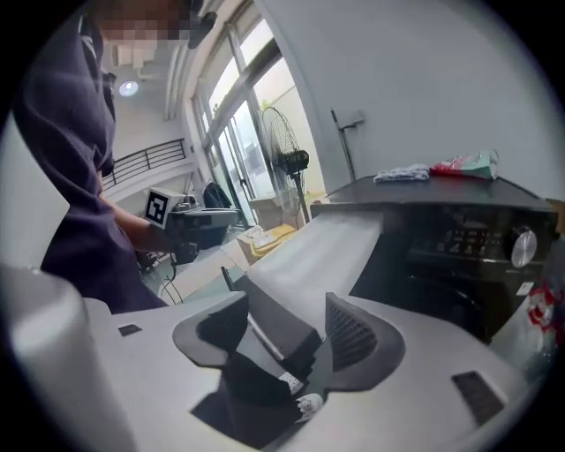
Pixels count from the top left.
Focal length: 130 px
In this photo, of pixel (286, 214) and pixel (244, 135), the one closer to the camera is pixel (286, 214).
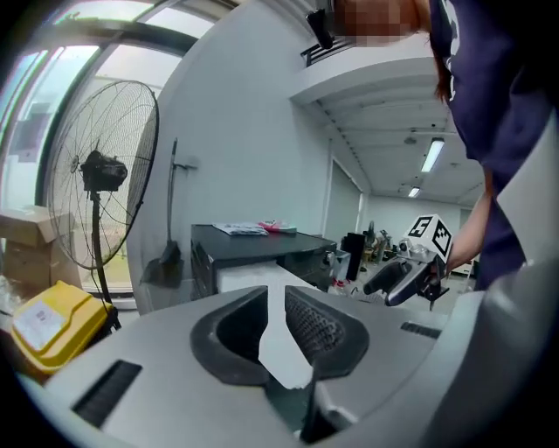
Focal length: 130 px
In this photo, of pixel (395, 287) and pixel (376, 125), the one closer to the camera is pixel (395, 287).
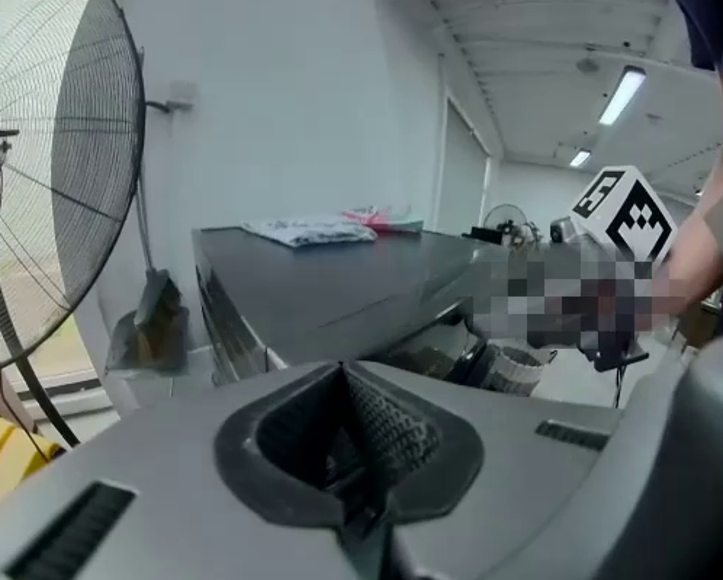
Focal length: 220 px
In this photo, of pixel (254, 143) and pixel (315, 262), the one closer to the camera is pixel (315, 262).
